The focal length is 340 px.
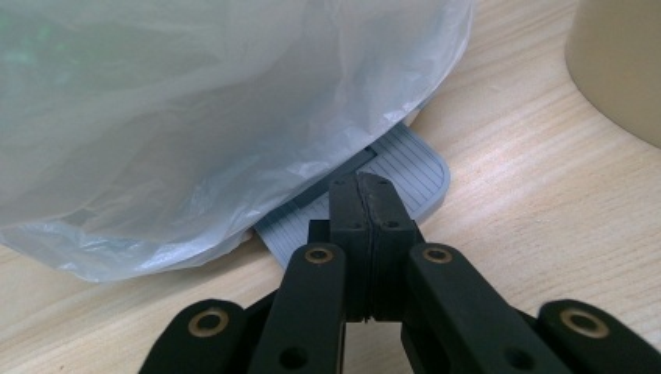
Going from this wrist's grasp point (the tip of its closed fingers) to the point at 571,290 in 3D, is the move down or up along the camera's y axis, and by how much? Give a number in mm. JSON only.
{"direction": "down", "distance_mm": 23}

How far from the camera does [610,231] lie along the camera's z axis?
0.105 metres

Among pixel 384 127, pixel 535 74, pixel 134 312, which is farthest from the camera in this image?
pixel 535 74

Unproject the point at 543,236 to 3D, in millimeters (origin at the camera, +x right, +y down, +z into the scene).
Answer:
(69, 16, 109)

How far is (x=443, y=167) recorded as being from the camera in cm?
12.1

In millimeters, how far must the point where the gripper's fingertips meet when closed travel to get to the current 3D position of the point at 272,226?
31

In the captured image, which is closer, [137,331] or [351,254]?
[351,254]

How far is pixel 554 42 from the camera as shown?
15.9cm

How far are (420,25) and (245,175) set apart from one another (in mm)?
64

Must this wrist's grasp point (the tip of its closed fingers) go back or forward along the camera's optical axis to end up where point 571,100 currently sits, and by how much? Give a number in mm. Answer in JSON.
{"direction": "forward", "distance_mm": 24}

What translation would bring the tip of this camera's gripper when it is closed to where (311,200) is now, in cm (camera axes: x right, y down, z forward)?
(-1.6, -0.3, 0.4)

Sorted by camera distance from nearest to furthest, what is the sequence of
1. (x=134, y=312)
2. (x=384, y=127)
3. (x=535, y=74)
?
(x=384, y=127)
(x=134, y=312)
(x=535, y=74)

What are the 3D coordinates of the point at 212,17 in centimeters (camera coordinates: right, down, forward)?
(-1.8, -2.5, 5.0)

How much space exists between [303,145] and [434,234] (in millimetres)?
56

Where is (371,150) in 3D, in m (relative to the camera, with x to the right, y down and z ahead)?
(0.015, -0.014, 0.127)

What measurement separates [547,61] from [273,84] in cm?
14.1

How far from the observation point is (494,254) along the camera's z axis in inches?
4.30

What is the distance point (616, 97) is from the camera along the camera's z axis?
122 mm

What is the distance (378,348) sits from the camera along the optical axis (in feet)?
0.335

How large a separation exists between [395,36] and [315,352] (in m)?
0.081

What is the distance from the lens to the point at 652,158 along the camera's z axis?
0.116 metres

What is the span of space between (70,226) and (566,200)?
148mm

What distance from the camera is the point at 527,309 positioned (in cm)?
9.8

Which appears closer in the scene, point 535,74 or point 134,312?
point 134,312

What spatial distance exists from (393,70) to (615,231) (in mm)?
86

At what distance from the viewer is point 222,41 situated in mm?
55

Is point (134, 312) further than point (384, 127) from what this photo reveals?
Yes
